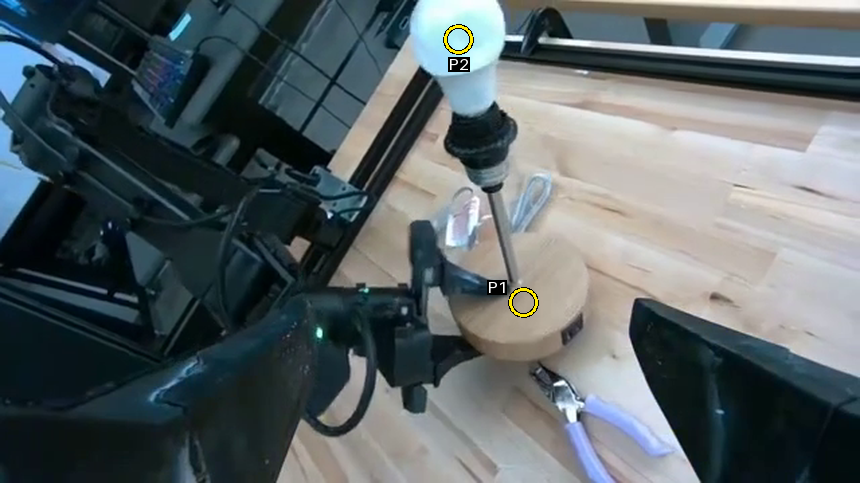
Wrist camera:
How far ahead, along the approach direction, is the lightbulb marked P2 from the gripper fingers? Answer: About 184 mm.
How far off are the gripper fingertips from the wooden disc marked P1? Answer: About 323 mm.
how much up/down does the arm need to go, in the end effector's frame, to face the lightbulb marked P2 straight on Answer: Up by 79 mm.
